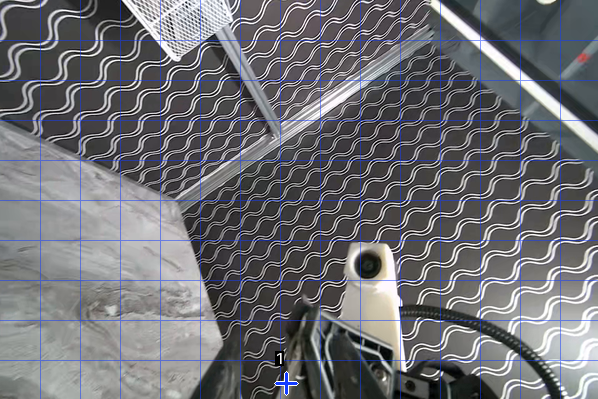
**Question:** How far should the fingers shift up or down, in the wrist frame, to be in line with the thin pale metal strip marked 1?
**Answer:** Should be 28 millimeters down.

